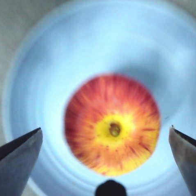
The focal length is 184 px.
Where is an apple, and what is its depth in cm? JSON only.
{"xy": [112, 124], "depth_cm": 11.7}
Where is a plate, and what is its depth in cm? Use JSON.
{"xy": [48, 53], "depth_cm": 19.1}
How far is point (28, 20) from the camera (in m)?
0.190
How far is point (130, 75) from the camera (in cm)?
18.4
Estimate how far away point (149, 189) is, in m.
0.188
